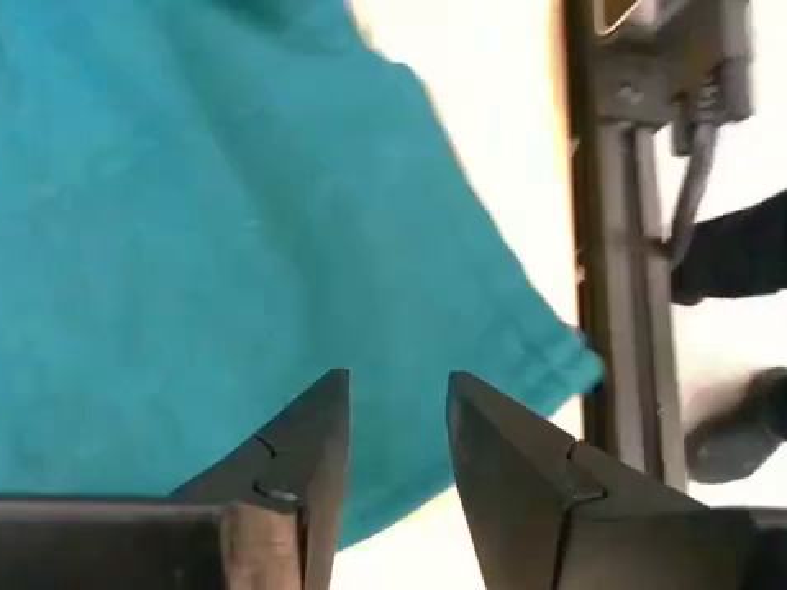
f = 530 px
What advance is still needed to bring the fingertips level with the cloth at (154, 222) in m?
Answer:
0.06
What translation, sideways and vertical only, points the jaws at the cloth at (154, 222) in m?
Answer:
left by 0.07; up by 0.02
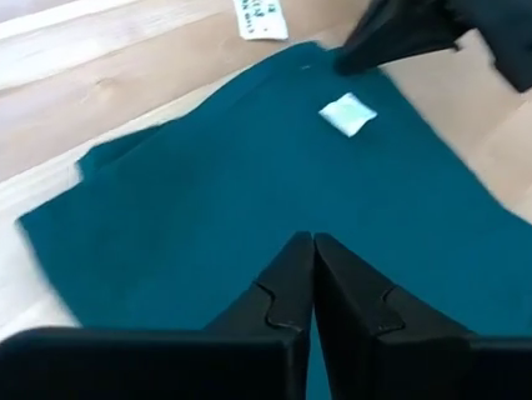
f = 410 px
What advance is still needed to bring the fingertips level with the white tag at (259, 10) in m?
Answer:
0.23
What translation, sideways and vertical only, points the jaws at the white tag at (259, 10) in m?
Answer:
left by 0.02; up by 0.07
